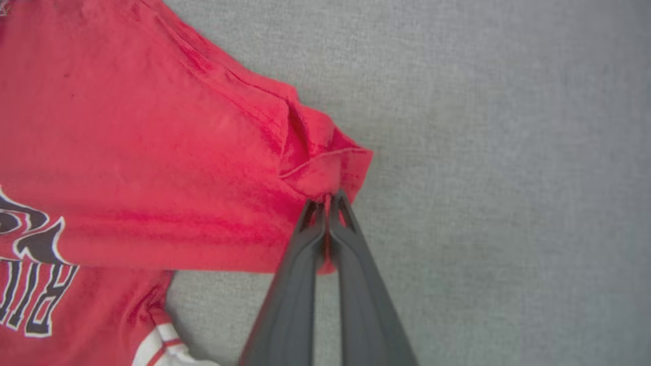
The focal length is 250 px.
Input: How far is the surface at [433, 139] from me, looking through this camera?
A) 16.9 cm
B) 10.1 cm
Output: A
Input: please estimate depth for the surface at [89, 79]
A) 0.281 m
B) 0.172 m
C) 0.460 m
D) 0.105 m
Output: B
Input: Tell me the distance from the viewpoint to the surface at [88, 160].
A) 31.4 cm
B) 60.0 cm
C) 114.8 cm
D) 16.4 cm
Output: D
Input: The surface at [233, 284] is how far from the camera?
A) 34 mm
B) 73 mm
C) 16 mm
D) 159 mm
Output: D
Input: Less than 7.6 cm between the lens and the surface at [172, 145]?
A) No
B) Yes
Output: A
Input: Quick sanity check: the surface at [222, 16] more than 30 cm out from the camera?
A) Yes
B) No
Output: B
